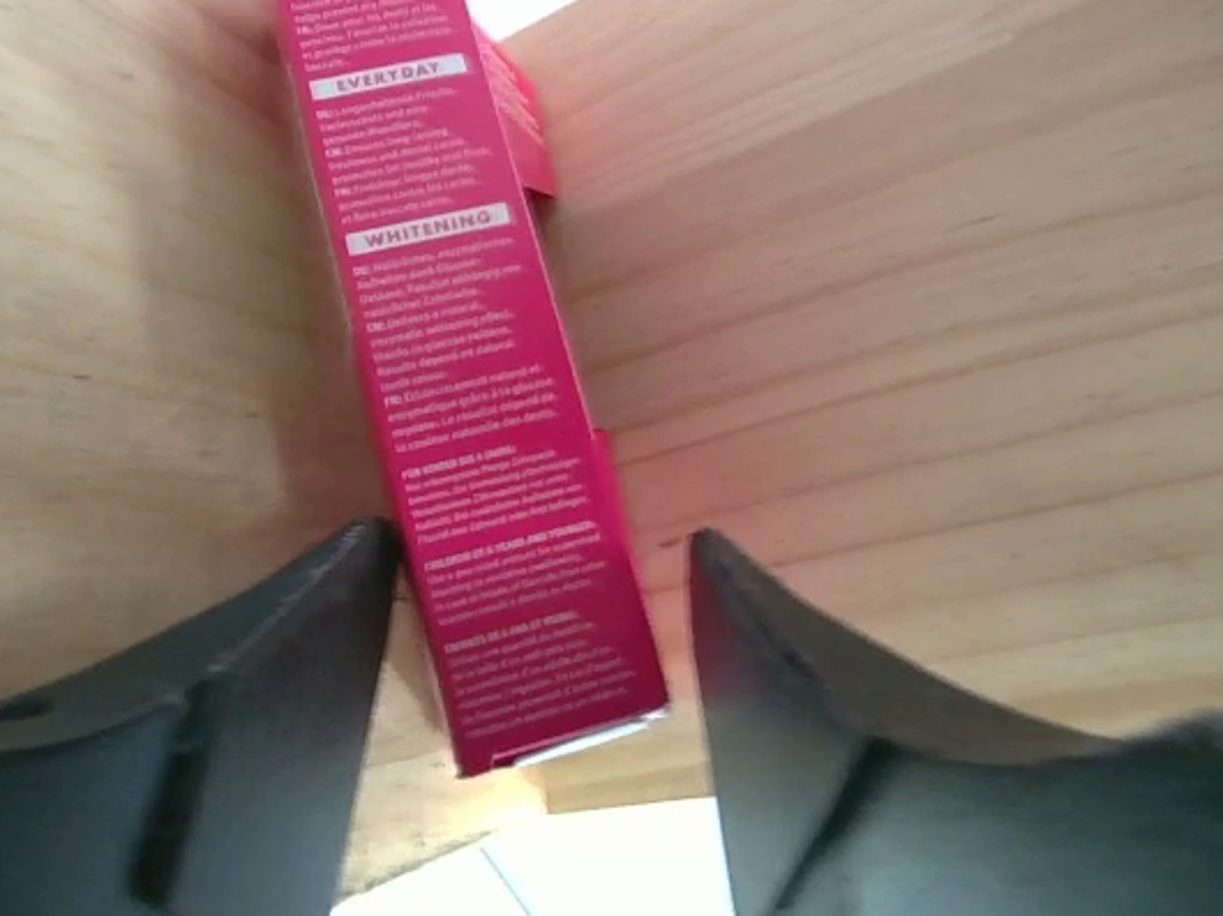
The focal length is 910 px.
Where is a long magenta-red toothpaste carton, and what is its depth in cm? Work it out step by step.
Location: (446, 317)
Edge pixels: (351, 337), (551, 289)
Span in the image = sqrt((551 - 351)^2 + (337 - 289)^2) = 206 px
Actual span: about 3.4 cm
Distance = focal length * actual span / span in the image = 910 * 3.4 / 206 = 15.0 cm
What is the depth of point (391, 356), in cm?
14.9
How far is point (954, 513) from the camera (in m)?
0.178
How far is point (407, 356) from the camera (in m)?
0.149
